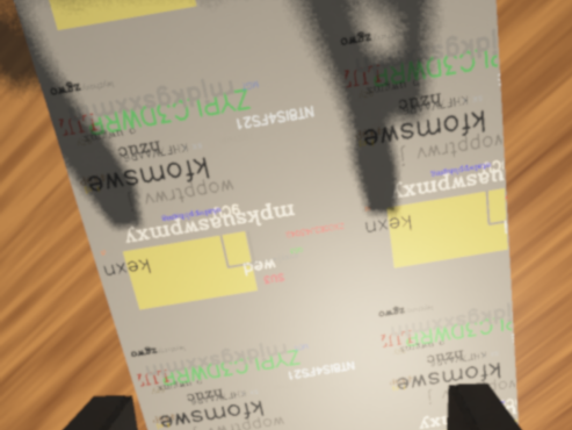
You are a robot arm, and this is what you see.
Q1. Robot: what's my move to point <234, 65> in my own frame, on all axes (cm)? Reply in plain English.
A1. In gripper coordinates, the offset from the fingertips to point <234, 65> is 2.3 cm to the left, 9.0 cm up and 7.5 cm forward.

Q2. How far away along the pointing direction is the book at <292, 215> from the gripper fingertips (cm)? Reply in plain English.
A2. The remaining forward travel before the fingers are even with the book at <292, 215> is 7.6 cm.

